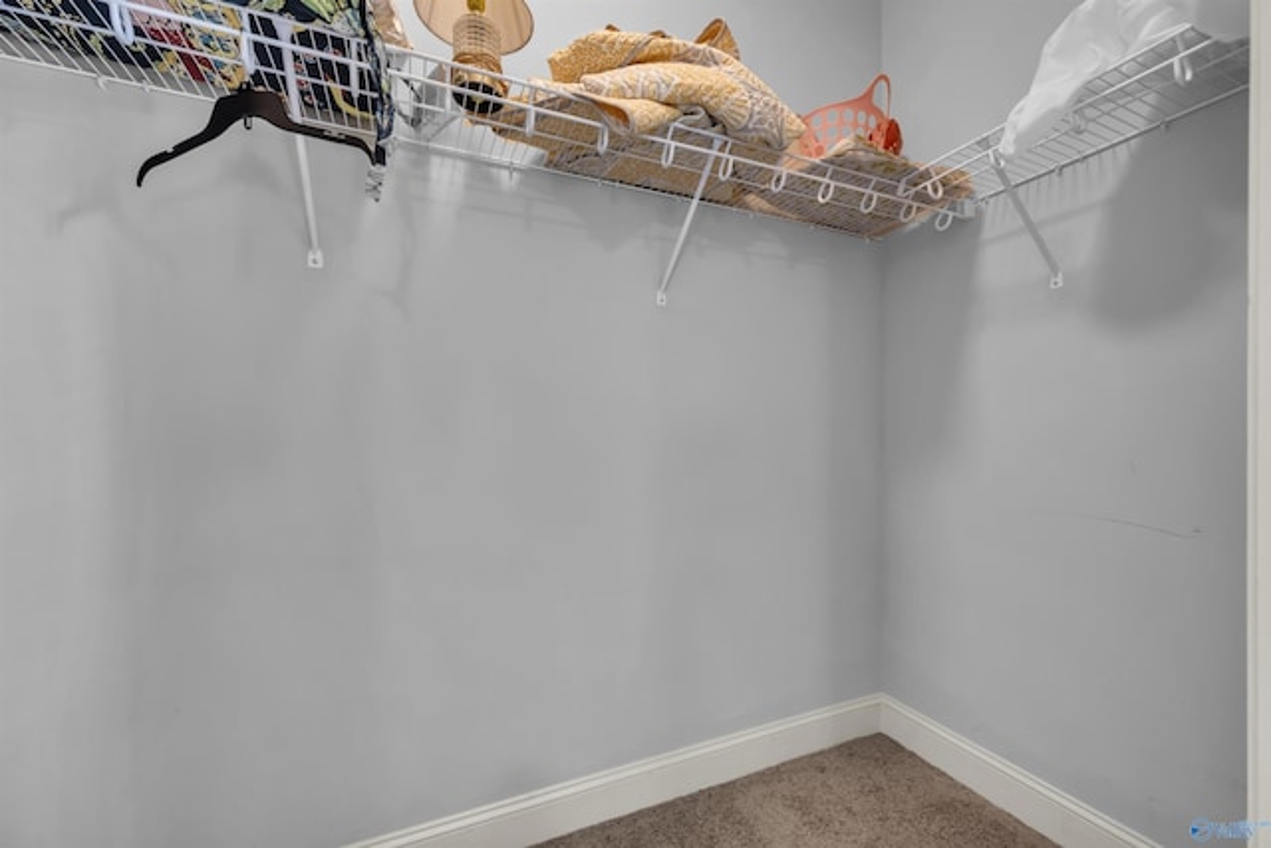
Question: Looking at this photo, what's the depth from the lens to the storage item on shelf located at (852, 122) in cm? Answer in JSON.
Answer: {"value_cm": 136.8}

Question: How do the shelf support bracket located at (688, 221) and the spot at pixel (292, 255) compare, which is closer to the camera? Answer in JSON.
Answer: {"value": "spot at pixel (292, 255)"}

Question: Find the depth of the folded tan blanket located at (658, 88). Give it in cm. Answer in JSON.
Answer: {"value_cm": 105.2}

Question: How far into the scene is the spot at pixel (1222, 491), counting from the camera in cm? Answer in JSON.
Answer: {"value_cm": 101.5}

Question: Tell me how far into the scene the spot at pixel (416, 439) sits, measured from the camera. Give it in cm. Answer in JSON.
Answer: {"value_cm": 114.4}

